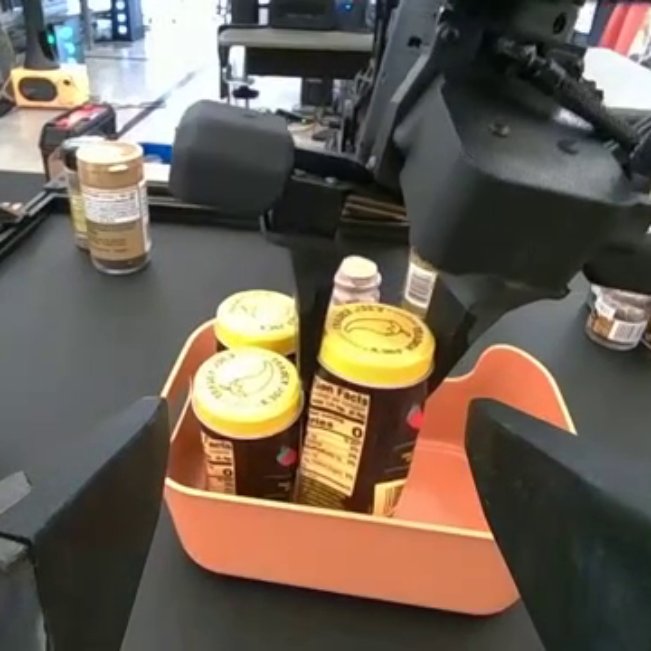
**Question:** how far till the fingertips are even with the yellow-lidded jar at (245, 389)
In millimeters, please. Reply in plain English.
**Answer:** Only counting the approach direction, the yellow-lidded jar at (245, 389) is forward of the fingertip plane by 137 mm.

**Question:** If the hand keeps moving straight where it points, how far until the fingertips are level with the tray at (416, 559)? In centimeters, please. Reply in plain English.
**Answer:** Along the gripper's pointing direction, the tray at (416, 559) lies ahead of the fingertips by 10.7 cm.

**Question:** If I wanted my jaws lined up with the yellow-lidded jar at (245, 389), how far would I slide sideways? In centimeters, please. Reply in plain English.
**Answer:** Lining my fingers up with the yellow-lidded jar at (245, 389) takes a sideways move of 1.9 cm to the left.

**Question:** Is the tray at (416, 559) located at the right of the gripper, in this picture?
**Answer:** yes

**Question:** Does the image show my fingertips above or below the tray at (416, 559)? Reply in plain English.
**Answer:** In the image, the fingertips are above the tray at (416, 559).

